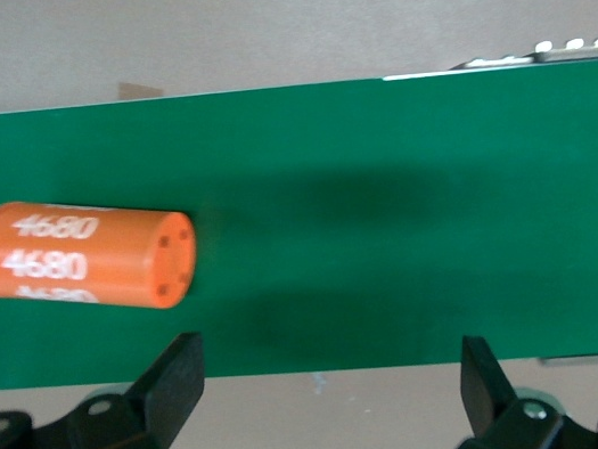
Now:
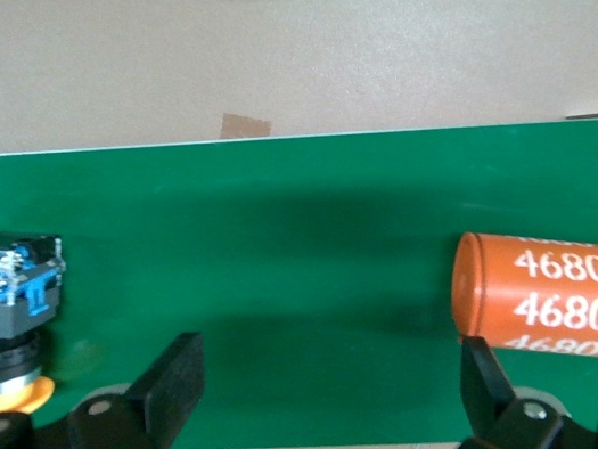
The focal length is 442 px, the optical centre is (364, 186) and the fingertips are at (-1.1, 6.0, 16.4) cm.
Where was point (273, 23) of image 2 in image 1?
out of view
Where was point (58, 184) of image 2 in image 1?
out of view
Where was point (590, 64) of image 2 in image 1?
[457, 23]
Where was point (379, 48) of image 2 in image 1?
[258, 15]
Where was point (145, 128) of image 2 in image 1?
[46, 98]
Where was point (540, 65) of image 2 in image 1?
[409, 26]
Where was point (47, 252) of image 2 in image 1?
out of view
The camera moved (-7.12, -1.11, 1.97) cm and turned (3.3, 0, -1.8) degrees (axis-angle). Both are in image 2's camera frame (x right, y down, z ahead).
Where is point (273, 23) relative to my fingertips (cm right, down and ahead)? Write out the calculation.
Match in image 1: out of view, so can't triangulate
Depth by eye ≈ 25.5 cm
Right of the camera = (x - centre x) × depth / focal length = (273 - 364) × 25.5 / 442 = -5.2 cm
Down from the camera = (y - centre y) × depth / focal length = (23 - 186) × 25.5 / 442 = -9.4 cm
Offset = (right, down, depth) - fingertips = (-5.2, -9.4, 25.5) - (-1.1, 6.0, 16.4) = (-4.1, -15.4, 9.1) cm
Between the fingers? no
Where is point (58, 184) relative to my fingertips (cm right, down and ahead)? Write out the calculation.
Match in image 1: out of view, so can't triangulate
Depth by eye ≈ 19.9 cm
Right of the camera ≈ -14.0 cm
Down from the camera ≈ -0.1 cm
Offset = (right, down, depth) - fingertips = (-14.0, -0.1, 19.9) - (-1.1, 6.0, 16.4) = (-12.9, -6.1, 3.5) cm
Between the fingers? no
